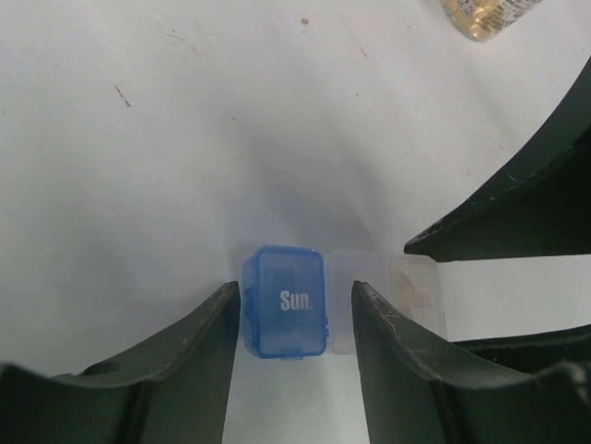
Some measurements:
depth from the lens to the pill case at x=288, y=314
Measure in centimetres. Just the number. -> 14.5
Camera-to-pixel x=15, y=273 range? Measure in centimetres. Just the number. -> 13.1
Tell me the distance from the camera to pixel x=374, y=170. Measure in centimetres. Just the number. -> 20.6
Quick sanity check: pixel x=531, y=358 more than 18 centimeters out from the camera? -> No.
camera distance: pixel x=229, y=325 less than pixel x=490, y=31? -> Yes.
